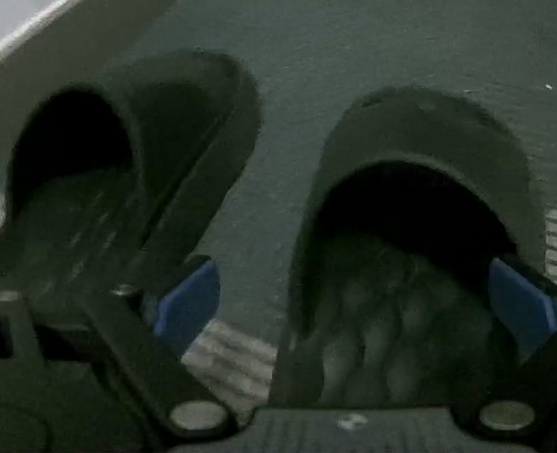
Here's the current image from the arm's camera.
Report the depth value at point (314, 151). No need to be exact.

0.33 metres

Is distance camera to point (92, 424) smaller than 0.1 metres?

yes

Check which of point (18, 73) and point (74, 236) is farther from the camera.

point (18, 73)

I want to know how far point (385, 444) is from the camera. No need to be exact.

0.06 metres

Is point (86, 67) in excess of 0.2 metres from the lens?

yes

If I'm looking through this camera, how far away is point (239, 299)? No need to be exact.

0.27 metres

Point (92, 424) to point (74, 236), how far? No need to be exact.

0.23 metres

